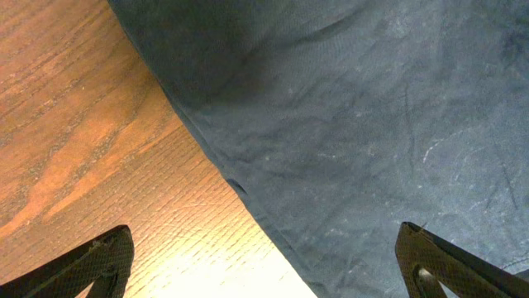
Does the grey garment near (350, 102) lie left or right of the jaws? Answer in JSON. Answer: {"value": "right"}
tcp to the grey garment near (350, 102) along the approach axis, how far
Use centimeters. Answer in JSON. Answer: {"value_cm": 13.4}
